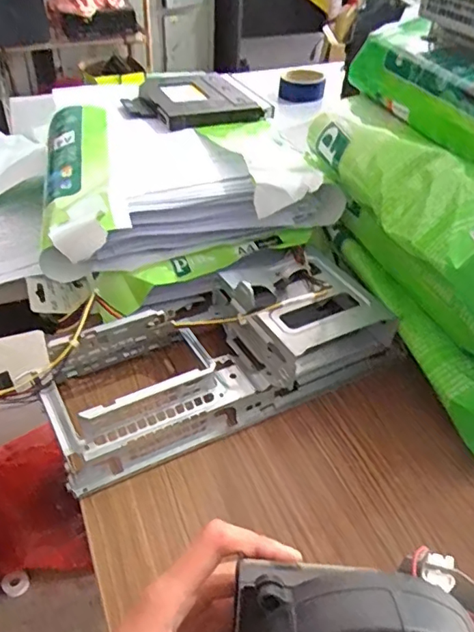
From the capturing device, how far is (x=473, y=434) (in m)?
0.398

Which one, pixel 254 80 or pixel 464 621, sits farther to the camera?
pixel 254 80

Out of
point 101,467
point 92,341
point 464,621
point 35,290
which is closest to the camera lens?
point 464,621

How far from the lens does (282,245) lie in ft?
1.716

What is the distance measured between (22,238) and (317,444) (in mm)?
425

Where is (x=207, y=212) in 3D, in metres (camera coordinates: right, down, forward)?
(-0.028, -0.095, 0.500)

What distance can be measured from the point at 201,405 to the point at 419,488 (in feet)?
0.577

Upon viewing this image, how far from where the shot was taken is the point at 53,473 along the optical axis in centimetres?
108.2

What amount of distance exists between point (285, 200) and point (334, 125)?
0.101 m

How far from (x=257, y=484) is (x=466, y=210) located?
0.777 ft

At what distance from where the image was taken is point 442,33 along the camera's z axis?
507mm

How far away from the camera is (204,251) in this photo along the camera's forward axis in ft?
1.704

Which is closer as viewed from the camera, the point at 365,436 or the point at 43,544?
the point at 365,436

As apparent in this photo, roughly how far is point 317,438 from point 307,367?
0.198ft

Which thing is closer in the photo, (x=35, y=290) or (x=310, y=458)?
(x=310, y=458)

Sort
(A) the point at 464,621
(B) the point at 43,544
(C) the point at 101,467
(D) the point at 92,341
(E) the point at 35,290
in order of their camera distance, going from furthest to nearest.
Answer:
1. (B) the point at 43,544
2. (E) the point at 35,290
3. (D) the point at 92,341
4. (C) the point at 101,467
5. (A) the point at 464,621

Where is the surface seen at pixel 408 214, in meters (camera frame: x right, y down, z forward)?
(0.125, -0.073, 0.401)

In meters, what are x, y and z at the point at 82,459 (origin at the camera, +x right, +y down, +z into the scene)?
(-0.114, 0.106, 0.374)

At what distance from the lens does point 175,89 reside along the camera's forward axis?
0.689 m

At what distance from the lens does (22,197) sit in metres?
0.702

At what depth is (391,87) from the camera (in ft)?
1.676

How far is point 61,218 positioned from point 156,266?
95 mm

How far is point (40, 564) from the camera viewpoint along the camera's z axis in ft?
3.361
